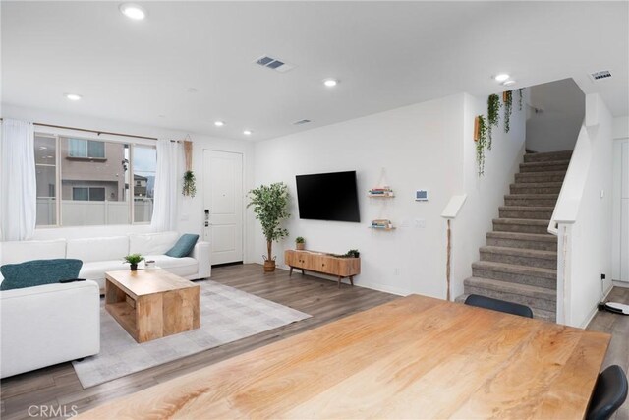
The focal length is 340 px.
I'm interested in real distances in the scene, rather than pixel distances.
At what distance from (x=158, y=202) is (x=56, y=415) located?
14.7 ft

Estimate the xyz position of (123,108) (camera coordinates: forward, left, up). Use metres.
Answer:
(5.04, 2.83, 1.50)

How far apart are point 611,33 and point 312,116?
12.0 feet

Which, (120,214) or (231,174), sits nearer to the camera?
(120,214)

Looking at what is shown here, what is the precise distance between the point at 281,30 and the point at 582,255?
366 centimetres

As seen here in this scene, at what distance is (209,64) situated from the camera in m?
3.43

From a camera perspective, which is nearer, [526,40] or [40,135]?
[526,40]

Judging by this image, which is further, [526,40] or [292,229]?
[292,229]

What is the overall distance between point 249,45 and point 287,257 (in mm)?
4043

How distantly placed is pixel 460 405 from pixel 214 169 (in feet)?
22.4

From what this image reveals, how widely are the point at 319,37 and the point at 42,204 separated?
5138 millimetres

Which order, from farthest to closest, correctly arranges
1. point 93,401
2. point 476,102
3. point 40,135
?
point 40,135, point 476,102, point 93,401

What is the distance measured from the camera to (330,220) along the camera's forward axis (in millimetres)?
6051

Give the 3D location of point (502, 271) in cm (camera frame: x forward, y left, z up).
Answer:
(431, -238, -78)

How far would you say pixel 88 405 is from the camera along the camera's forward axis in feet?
7.47

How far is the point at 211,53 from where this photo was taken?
3184 millimetres

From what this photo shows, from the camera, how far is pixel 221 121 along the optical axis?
5.84 meters

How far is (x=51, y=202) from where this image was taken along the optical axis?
17.7 ft

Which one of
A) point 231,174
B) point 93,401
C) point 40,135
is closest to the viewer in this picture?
point 93,401

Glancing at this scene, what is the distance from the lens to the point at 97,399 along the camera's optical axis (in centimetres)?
235

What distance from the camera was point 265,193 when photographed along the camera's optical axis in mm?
6695

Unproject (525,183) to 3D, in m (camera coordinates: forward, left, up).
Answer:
(5.64, -3.49, 0.44)

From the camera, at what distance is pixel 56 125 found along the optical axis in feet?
17.4
